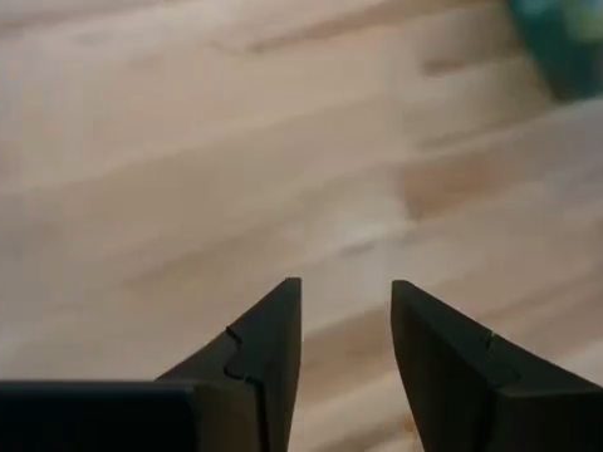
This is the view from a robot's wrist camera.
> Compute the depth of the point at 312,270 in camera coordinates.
around 26.1 centimetres
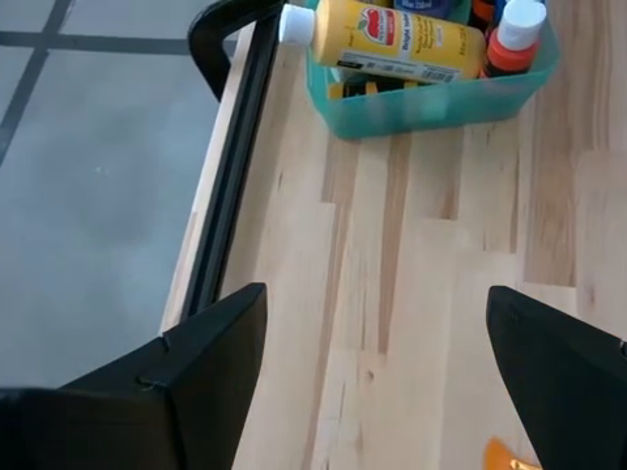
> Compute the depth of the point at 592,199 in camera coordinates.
around 32.0 centimetres
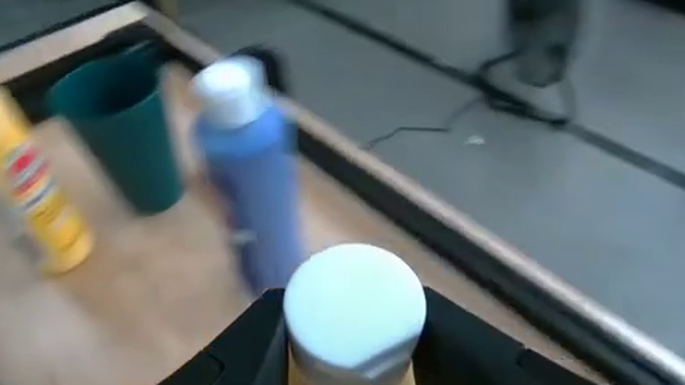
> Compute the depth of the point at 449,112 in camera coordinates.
around 186.4 centimetres
